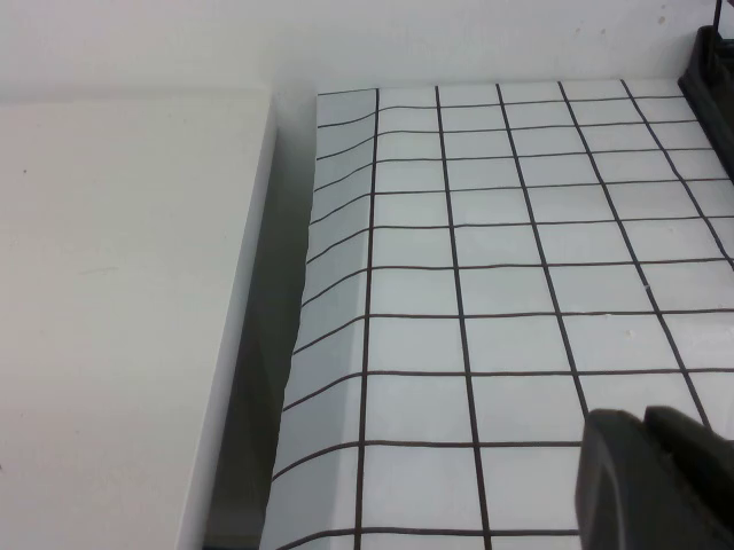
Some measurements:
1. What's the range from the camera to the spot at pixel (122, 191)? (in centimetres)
Maybe 51.6 cm.
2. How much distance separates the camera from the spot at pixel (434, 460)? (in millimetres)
334 mm.
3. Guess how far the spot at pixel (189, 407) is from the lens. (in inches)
Close to 14.2 in.
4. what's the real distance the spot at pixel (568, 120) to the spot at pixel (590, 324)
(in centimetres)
23.1 cm
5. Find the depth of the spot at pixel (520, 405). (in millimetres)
About 354 mm.
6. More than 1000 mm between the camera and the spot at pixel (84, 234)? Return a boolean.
false
